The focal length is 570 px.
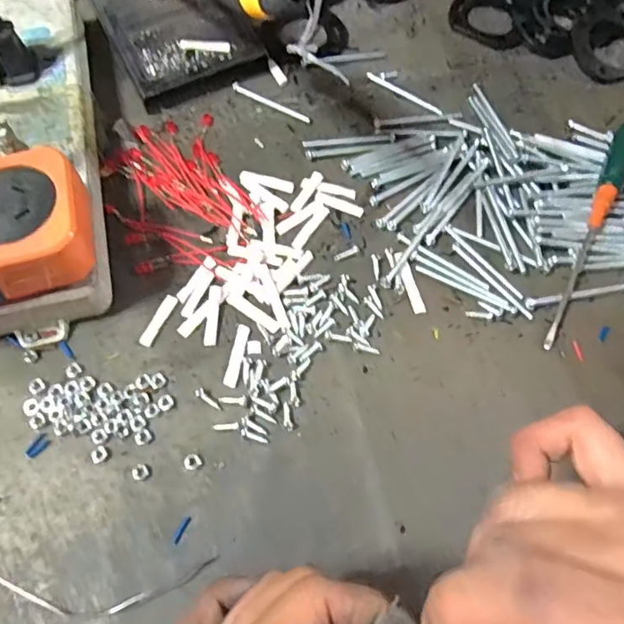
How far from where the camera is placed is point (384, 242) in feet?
1.048

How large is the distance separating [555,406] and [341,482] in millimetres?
111

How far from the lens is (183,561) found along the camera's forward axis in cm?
25.1

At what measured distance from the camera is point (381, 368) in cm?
29.0

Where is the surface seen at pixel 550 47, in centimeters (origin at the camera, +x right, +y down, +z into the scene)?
(16.4, -18.2, 38.5)

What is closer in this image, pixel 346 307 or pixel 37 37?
pixel 346 307

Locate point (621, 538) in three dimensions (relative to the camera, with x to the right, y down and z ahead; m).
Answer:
(0.082, 0.060, 0.156)

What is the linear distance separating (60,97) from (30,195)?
0.100 metres

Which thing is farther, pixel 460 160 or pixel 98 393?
pixel 460 160

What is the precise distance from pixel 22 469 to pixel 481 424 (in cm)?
21.7

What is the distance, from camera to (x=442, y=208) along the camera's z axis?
0.326m

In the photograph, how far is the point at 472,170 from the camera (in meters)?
0.340

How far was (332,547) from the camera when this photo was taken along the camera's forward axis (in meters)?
0.257

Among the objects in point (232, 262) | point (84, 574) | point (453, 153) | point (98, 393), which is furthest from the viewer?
point (453, 153)

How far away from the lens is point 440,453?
0.898ft

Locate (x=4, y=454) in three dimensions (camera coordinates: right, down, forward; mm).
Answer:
(-144, 66, 267)

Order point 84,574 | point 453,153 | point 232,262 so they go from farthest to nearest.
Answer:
point 453,153
point 232,262
point 84,574

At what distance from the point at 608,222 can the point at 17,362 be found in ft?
1.081

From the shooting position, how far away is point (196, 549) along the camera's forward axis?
0.832 feet

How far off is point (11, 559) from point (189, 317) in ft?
0.433

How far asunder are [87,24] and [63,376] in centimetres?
25.0

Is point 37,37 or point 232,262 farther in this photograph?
point 37,37

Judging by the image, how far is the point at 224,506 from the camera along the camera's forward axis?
0.261 metres
